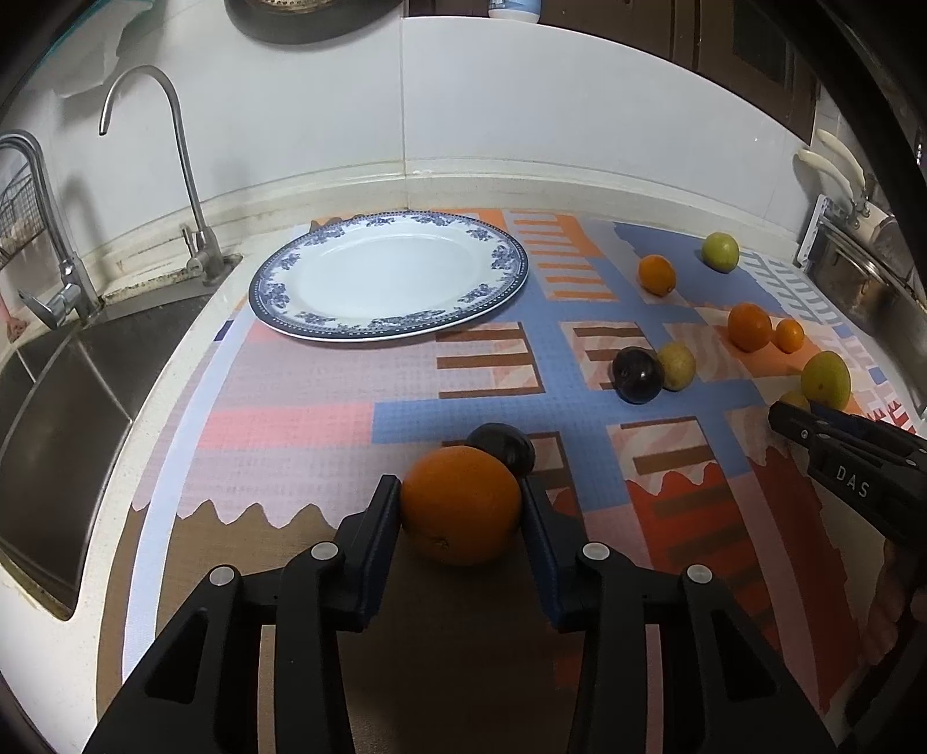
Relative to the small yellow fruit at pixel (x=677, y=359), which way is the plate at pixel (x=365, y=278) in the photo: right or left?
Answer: left
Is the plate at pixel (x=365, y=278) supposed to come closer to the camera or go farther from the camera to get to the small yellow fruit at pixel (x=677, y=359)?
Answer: closer
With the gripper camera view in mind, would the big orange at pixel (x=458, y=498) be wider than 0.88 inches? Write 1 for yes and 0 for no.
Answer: 1
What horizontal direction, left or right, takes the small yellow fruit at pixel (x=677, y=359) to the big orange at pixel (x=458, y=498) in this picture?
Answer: left
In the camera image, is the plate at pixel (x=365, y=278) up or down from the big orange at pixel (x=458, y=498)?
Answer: up
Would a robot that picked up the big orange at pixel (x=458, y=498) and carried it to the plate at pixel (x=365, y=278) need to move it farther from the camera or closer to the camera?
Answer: farther
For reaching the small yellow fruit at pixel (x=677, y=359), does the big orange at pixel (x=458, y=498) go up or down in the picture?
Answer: up
